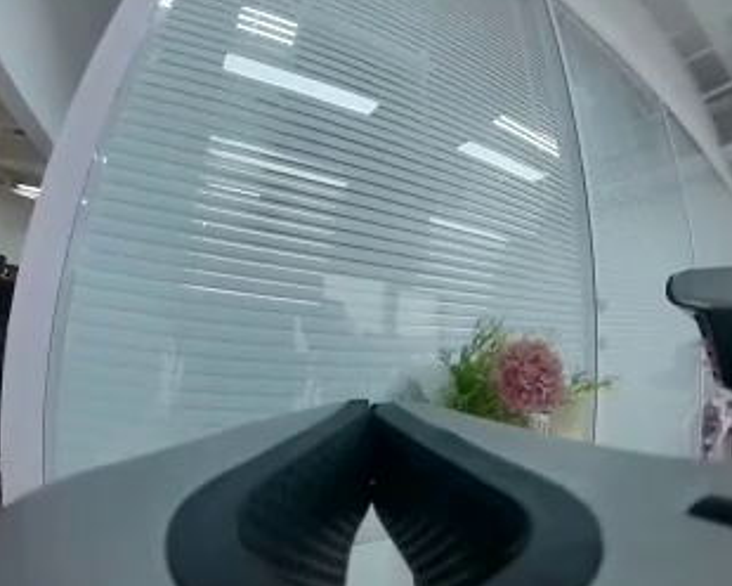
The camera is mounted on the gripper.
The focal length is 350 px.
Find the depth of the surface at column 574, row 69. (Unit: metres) 0.975 metres
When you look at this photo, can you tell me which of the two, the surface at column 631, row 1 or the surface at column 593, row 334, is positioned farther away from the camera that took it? The surface at column 631, row 1
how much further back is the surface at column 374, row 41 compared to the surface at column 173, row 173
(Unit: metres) 0.177 metres
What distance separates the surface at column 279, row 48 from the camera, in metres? 0.515 metres
